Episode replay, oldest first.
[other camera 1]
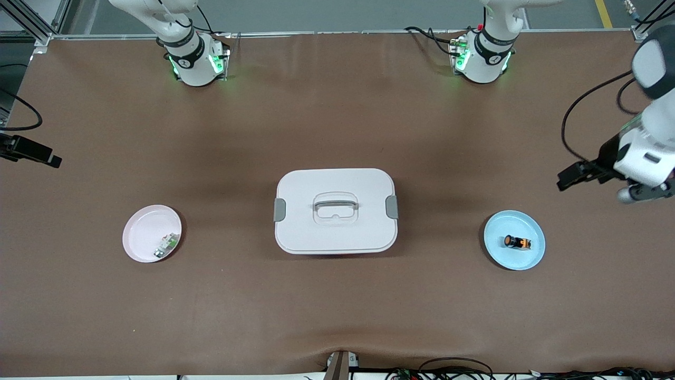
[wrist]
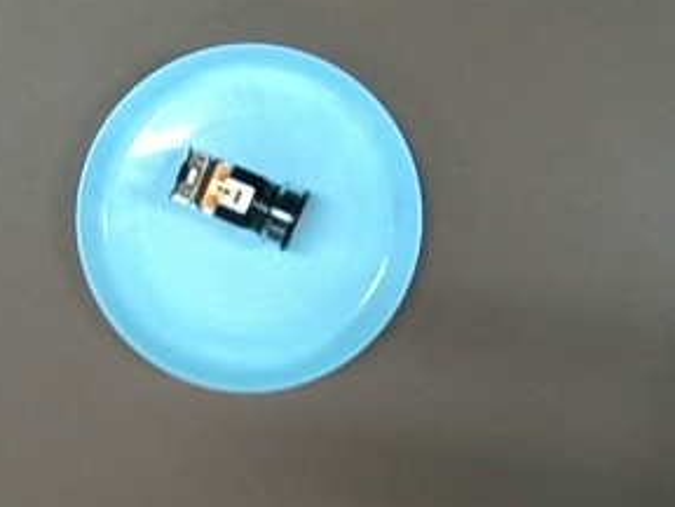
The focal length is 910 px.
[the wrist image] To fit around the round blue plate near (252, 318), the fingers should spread 19 cm.
